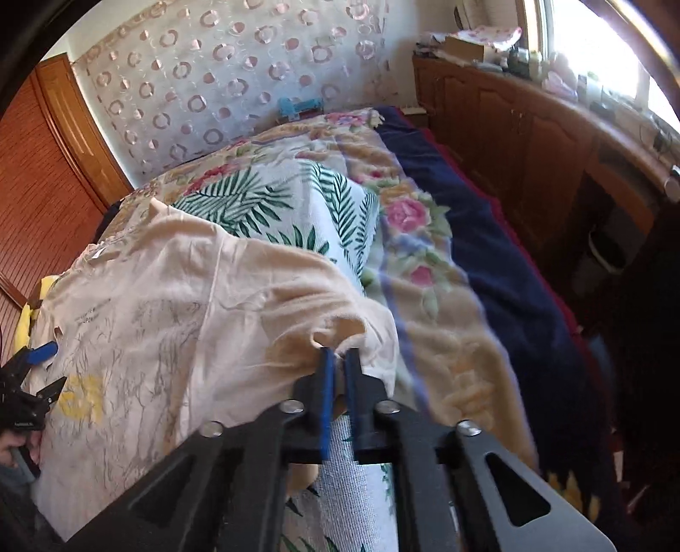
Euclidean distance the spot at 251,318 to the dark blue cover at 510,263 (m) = 0.478
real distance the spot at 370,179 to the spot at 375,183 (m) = 0.025
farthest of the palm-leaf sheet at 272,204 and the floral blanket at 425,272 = floral blanket
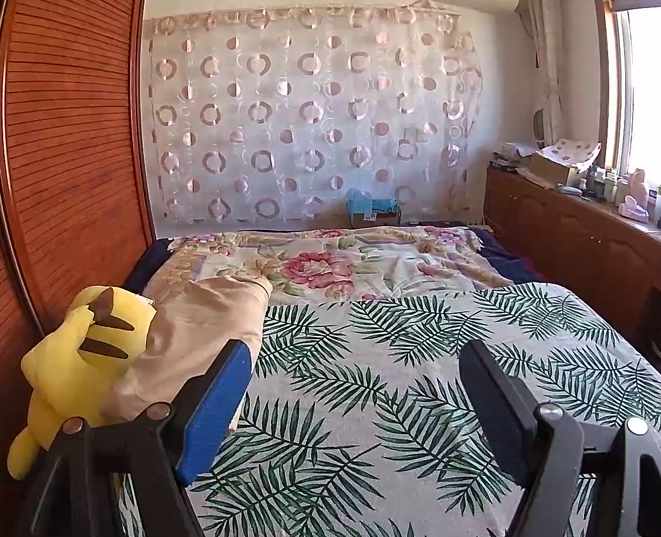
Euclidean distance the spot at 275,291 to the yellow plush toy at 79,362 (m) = 0.672
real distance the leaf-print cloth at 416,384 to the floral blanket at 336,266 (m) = 0.883
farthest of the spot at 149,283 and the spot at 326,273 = spot at 326,273
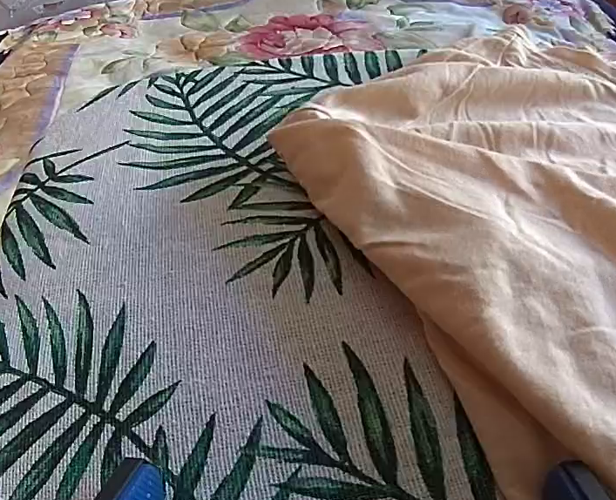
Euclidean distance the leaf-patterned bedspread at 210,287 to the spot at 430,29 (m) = 0.948
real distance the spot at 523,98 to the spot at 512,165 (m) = 0.068
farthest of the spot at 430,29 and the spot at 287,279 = spot at 430,29
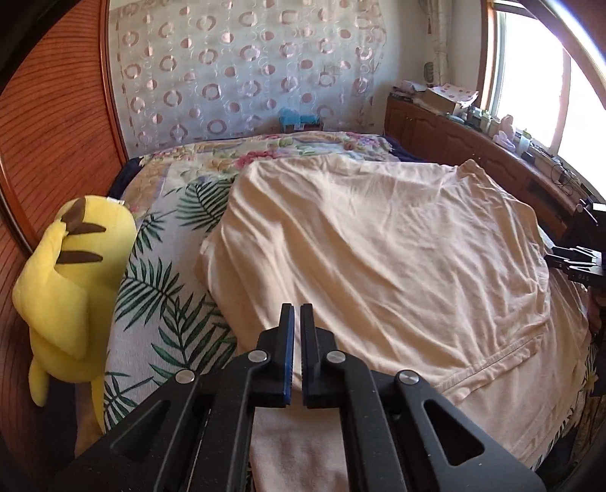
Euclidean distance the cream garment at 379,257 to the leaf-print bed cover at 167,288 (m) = 0.189
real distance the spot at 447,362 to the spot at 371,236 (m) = 0.137
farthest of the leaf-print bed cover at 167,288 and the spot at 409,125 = spot at 409,125
